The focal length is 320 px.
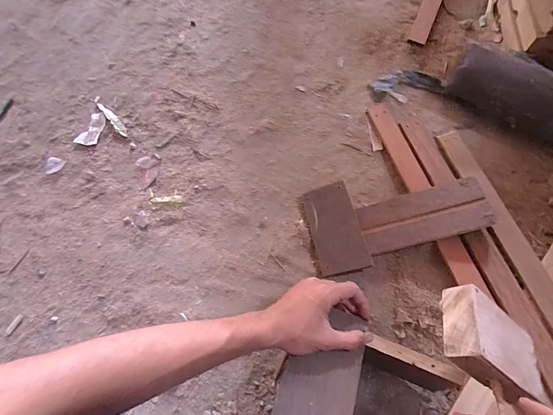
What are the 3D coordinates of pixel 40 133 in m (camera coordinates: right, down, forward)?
(-0.468, -0.146, 0.629)

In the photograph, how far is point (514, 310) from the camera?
1.495 ft

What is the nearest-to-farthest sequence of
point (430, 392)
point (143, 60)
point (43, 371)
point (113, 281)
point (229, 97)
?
1. point (43, 371)
2. point (430, 392)
3. point (113, 281)
4. point (229, 97)
5. point (143, 60)

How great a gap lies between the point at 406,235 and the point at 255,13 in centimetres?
58.1

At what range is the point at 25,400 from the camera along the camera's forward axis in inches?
8.17

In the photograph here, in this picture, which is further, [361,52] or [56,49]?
[56,49]

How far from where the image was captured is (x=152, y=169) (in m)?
0.607

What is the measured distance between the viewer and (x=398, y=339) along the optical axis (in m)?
0.483

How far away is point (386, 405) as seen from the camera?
0.456 m

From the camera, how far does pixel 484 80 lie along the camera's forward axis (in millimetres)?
550

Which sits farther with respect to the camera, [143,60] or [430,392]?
[143,60]

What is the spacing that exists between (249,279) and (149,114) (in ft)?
1.296

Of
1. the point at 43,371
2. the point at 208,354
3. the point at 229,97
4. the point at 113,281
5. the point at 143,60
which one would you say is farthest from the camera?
the point at 143,60

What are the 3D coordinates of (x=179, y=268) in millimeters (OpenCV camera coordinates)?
(-165, 104, 537)

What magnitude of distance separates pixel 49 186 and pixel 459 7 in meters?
0.926

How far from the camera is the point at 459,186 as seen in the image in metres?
0.495

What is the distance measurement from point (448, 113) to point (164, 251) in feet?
1.915

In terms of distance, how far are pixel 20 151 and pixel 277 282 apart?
0.583 metres

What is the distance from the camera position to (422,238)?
0.488 m

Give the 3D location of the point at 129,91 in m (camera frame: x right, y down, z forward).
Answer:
(-0.314, -0.248, 0.678)

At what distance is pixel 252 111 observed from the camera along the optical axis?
0.619 m

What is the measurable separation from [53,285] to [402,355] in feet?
1.871

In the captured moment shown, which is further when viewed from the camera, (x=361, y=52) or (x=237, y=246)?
(x=361, y=52)
